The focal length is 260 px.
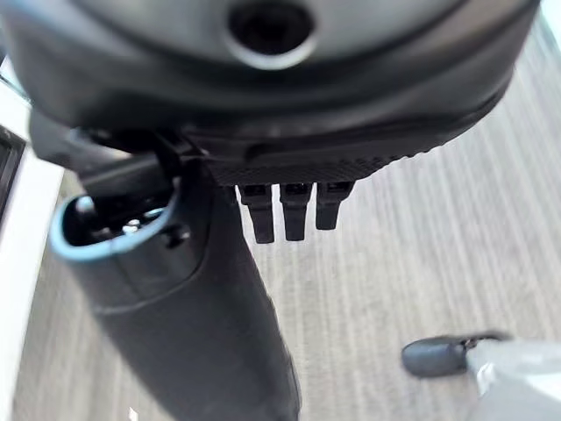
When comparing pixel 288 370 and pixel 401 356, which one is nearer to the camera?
pixel 288 370

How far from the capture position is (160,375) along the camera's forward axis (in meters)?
0.068

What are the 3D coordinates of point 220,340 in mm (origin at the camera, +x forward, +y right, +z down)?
(71, -16, 32)

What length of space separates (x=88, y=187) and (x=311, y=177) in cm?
5.9

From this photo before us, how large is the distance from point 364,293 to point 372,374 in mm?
153

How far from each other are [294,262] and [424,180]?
0.366 m

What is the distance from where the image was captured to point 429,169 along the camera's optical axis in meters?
0.636

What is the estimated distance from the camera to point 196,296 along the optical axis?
6.1 centimetres

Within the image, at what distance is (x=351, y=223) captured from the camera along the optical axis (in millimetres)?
630

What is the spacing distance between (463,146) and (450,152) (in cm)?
3.5

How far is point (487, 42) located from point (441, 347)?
1.939 ft

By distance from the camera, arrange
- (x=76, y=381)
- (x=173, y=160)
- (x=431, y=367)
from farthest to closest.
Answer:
1. (x=76, y=381)
2. (x=431, y=367)
3. (x=173, y=160)

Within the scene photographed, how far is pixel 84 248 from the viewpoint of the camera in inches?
1.94

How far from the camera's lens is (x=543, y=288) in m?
0.516

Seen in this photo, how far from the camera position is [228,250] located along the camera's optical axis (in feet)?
0.221

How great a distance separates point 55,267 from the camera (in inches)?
30.48

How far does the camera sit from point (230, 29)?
4.0 centimetres

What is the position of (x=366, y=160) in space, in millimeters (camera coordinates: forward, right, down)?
(75, 25, -17)

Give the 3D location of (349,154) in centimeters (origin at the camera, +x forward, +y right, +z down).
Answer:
(6.6, 1.7, -1.6)

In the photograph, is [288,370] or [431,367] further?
[431,367]

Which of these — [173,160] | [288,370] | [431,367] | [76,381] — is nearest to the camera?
[173,160]

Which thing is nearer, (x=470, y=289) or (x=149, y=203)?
(x=149, y=203)

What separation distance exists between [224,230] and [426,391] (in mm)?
606
